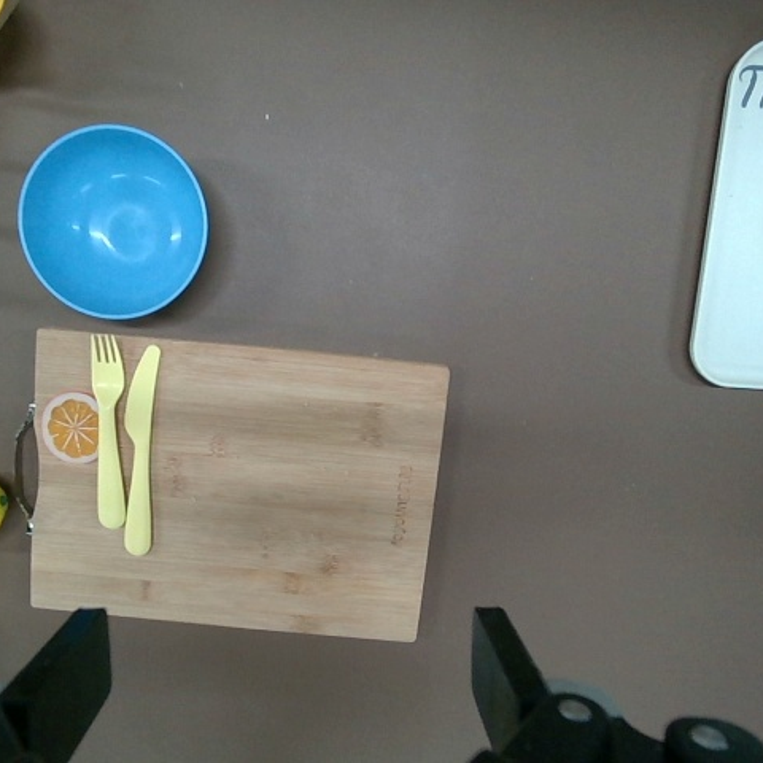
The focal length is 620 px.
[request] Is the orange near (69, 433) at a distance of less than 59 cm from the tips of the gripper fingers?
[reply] Yes
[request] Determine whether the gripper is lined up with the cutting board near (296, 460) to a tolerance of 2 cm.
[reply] No
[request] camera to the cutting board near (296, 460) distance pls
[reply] 49.8 cm
